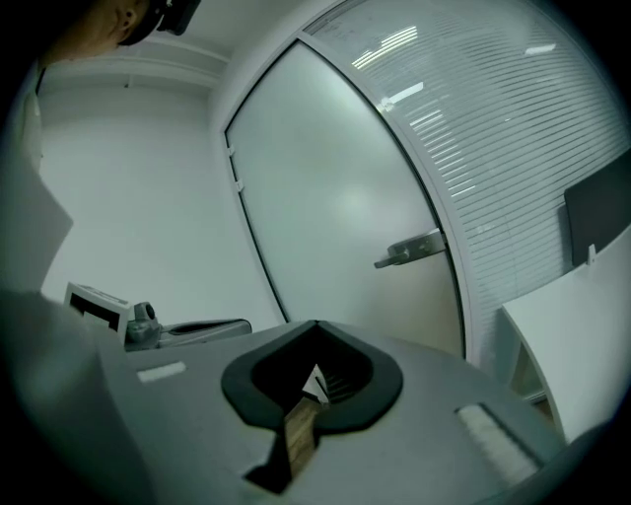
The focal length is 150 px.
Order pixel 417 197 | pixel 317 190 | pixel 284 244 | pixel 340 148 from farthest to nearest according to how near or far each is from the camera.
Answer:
pixel 284 244 > pixel 317 190 > pixel 340 148 > pixel 417 197

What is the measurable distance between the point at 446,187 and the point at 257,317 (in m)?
1.094

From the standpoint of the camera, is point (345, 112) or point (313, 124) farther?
point (313, 124)

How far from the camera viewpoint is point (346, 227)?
52.8cm

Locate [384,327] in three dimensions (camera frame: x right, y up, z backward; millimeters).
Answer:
(264, -307, -517)

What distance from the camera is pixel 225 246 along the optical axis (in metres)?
0.877

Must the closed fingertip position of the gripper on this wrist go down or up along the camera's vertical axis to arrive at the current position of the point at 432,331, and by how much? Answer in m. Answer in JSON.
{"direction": "down", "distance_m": 0.237}

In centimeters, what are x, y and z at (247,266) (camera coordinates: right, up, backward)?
(-45.3, -11.1, -92.5)

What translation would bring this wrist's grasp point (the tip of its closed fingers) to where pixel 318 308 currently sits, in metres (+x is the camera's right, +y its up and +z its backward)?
(0.017, -0.226, -0.577)

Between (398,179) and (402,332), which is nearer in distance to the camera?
(398,179)

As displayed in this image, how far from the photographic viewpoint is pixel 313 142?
52.0 centimetres

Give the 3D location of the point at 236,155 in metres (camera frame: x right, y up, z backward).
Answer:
(-0.545, 0.640, -0.834)

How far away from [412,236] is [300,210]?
1.455ft

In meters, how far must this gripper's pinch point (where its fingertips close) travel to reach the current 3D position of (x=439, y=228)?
0.461

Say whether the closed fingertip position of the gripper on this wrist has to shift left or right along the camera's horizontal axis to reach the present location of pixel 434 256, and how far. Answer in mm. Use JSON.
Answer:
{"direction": "right", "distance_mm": 363}

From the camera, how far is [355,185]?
47.5 cm

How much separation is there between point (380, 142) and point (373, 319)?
2.081 ft

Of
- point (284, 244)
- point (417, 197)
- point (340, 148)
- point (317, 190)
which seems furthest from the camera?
point (284, 244)

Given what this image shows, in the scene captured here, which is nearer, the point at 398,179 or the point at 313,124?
the point at 398,179

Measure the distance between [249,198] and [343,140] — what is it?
61.7cm

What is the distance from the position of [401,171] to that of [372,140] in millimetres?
142

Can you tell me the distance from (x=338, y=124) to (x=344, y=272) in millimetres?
561

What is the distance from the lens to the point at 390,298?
1.589 ft

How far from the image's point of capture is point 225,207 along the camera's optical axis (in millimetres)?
945

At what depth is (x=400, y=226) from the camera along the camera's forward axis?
1.392 feet

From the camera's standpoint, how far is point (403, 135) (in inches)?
13.04

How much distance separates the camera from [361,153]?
1.428 feet
